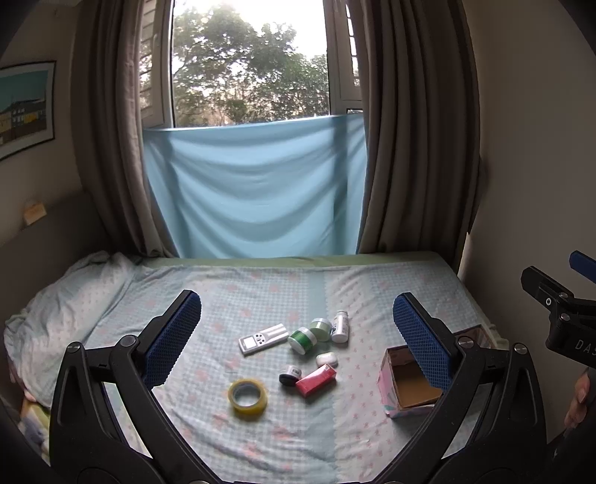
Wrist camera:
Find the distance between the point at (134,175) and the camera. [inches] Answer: 34.7 in
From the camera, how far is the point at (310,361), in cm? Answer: 57.9 cm
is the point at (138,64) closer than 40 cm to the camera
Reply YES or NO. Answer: NO
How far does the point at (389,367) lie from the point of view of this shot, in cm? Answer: 44.1 cm
